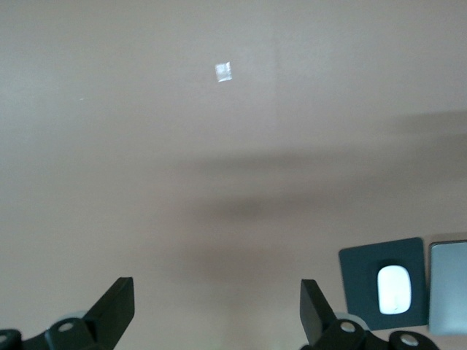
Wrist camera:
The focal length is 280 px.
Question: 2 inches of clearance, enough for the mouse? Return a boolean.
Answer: false

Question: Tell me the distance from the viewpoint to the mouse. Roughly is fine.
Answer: 22 inches

